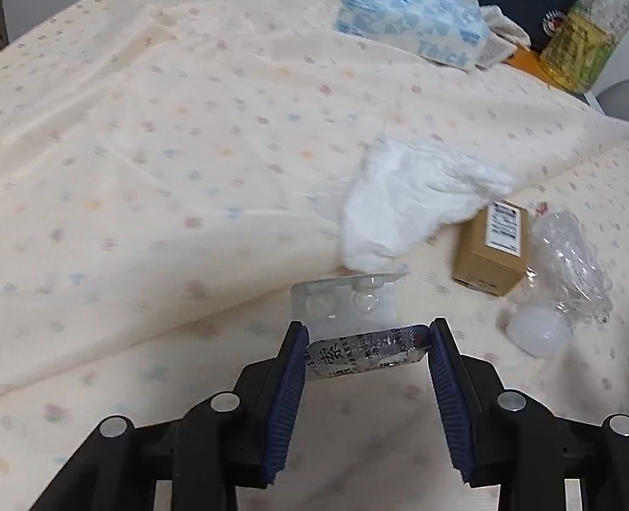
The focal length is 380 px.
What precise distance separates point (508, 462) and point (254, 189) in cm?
17.0

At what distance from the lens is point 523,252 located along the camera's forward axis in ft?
0.565

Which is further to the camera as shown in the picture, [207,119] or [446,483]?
[207,119]

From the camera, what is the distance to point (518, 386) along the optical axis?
16.2 centimetres

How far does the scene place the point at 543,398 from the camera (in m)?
0.160

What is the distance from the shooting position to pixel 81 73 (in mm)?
210

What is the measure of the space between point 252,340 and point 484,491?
121 millimetres

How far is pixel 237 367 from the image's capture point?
0.488 ft

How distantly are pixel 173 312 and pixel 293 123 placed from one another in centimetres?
14.2

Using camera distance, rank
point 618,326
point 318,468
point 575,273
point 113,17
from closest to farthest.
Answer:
1. point 318,468
2. point 575,273
3. point 618,326
4. point 113,17

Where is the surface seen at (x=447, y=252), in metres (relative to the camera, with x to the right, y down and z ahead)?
(0.072, -0.002, 0.200)

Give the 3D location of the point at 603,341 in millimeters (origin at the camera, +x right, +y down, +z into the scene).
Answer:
(177, 57, 185)

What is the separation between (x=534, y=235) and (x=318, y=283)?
0.116m

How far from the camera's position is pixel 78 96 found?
194 mm

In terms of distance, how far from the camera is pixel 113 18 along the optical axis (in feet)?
0.921

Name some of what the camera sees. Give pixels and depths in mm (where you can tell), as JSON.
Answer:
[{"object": "white cap", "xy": [540, 330], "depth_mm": 155}, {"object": "white label", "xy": [495, 240], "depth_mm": 173}, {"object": "crumpled silver foil-and-plastic blister pack", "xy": [360, 334]}, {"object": "cream flower-print tablecloth", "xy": [117, 184], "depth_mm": 181}, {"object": "crumpled white tissue", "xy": [410, 203], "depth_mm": 172}]

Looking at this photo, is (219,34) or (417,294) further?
(219,34)

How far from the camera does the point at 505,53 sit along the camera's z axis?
15.87 inches
